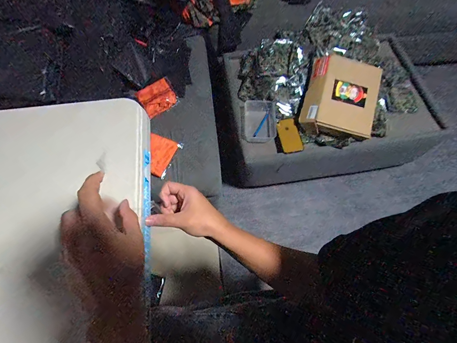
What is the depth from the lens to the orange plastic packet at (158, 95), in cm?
85.7
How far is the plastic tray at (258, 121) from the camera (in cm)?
94.8
